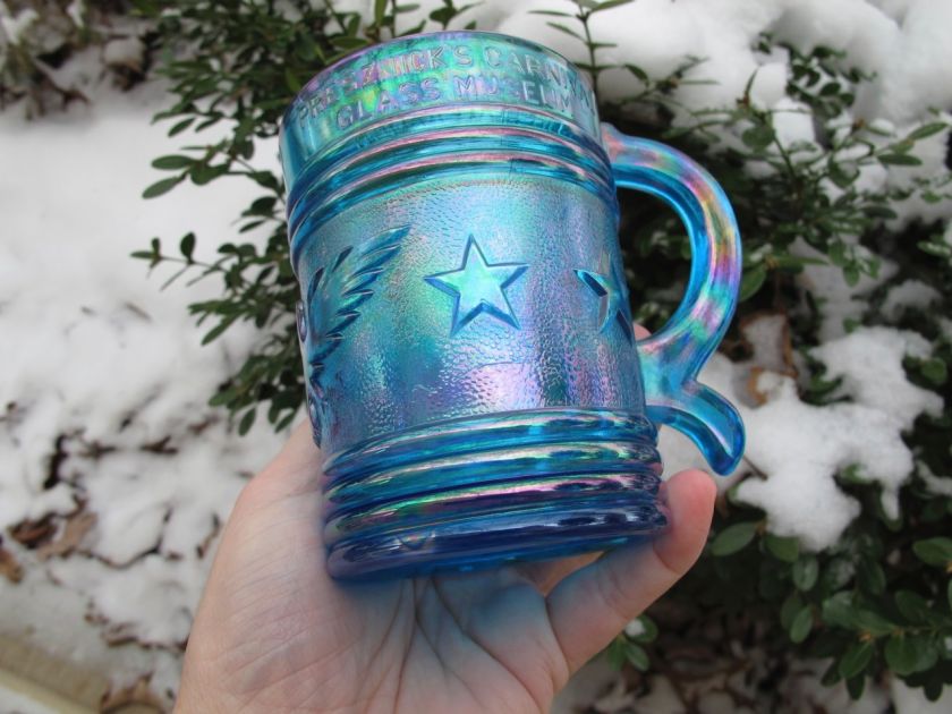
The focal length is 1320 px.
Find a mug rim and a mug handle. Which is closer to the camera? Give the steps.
Mug rim: at (418, 36), depth ≈ 30.6 cm
Mug handle: at (697, 304), depth ≈ 34.1 cm
Comparison: 30.6 < 34.1
Closer: mug rim
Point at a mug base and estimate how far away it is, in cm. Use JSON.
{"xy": [491, 493], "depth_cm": 29.1}
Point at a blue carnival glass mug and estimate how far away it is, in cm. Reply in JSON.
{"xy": [489, 308], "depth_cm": 29.9}
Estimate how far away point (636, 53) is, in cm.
41.4
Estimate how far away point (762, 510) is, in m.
0.393
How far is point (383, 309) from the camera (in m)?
0.303
